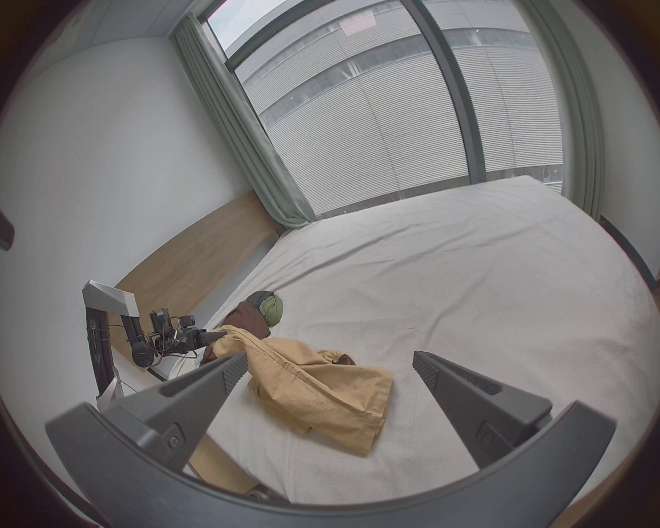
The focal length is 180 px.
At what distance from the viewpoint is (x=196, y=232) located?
940 millimetres

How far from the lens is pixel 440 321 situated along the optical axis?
15.14 inches

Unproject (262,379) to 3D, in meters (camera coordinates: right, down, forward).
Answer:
(-0.149, 0.251, 0.336)

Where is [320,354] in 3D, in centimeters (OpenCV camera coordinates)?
(-2.4, 21.4, 40.0)

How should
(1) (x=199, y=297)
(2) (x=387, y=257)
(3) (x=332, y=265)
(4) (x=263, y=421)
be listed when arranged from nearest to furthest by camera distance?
(4) (x=263, y=421) < (2) (x=387, y=257) < (3) (x=332, y=265) < (1) (x=199, y=297)

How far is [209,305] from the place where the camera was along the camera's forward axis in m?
0.965

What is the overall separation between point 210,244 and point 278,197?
648 millimetres

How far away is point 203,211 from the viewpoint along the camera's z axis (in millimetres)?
1027

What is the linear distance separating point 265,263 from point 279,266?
0.625 ft

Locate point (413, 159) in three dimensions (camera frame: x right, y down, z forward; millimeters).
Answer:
(569, -726, 1048)

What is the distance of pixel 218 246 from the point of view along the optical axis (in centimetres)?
105.9

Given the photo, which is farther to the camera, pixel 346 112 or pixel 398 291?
pixel 346 112

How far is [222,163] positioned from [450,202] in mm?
1623

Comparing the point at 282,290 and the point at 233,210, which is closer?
the point at 282,290

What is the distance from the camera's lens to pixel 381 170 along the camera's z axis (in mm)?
1157

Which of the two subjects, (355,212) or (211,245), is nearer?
(211,245)

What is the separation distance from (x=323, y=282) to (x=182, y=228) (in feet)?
3.113

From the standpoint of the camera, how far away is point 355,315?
0.529 meters

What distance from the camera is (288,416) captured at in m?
0.333

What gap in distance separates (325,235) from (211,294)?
0.820m

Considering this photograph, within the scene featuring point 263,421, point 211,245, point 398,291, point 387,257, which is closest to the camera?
point 263,421

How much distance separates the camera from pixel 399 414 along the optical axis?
27.0cm

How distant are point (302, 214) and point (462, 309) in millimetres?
1342
